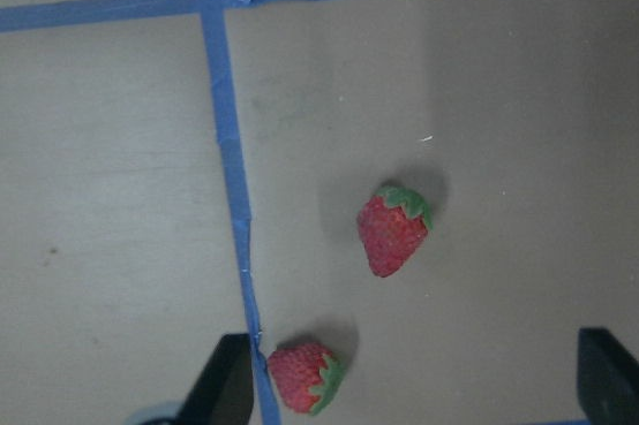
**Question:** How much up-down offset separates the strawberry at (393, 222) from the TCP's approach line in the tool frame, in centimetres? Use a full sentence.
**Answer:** The TCP, moving up or down in the tool frame to center on the strawberry at (393, 222), needs to go 2 cm up.

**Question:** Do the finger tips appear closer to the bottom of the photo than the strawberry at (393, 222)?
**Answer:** Yes.

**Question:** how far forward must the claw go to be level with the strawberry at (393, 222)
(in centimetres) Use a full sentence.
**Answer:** The strawberry at (393, 222) lies ahead of the gripper tips, along the gripper axis, by 7 cm.

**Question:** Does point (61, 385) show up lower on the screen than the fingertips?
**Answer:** Yes.

